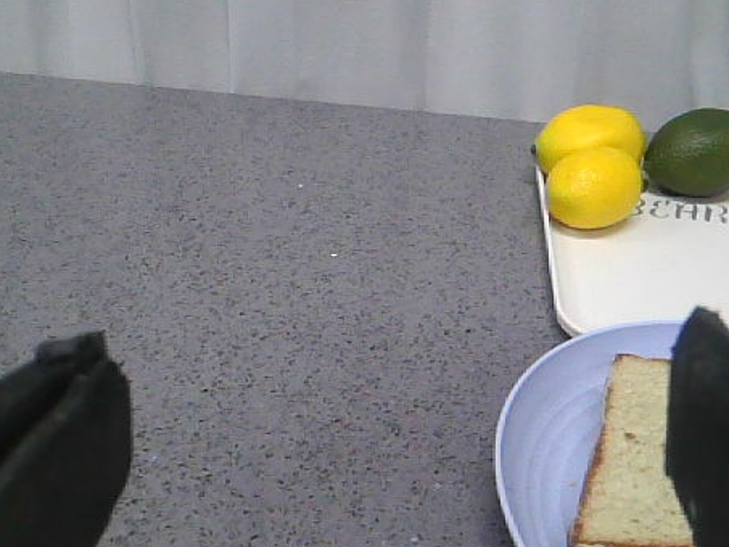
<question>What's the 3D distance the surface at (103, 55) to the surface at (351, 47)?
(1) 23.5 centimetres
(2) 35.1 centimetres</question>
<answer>(1) 23.5 centimetres</answer>
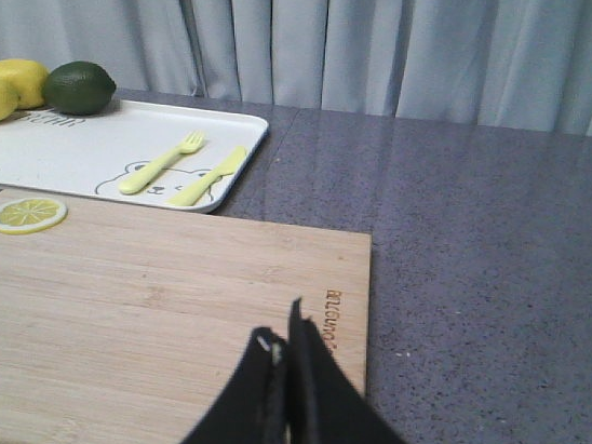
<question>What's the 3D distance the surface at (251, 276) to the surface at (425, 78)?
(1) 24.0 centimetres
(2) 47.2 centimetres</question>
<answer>(2) 47.2 centimetres</answer>
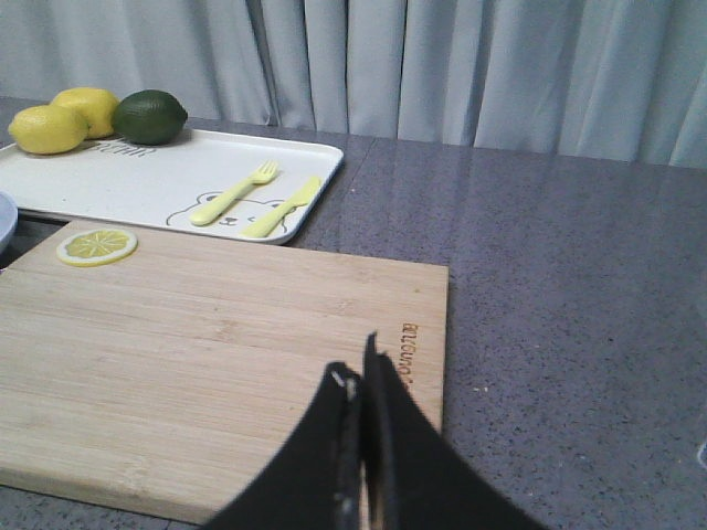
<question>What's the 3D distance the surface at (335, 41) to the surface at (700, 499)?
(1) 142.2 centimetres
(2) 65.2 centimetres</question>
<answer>(2) 65.2 centimetres</answer>
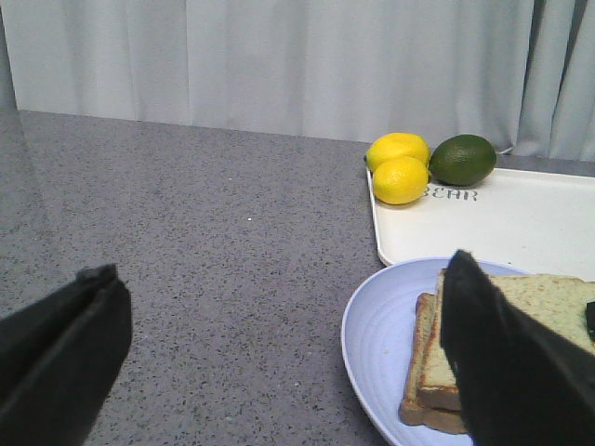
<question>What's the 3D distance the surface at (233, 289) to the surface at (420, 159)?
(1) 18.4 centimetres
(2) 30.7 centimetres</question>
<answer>(2) 30.7 centimetres</answer>
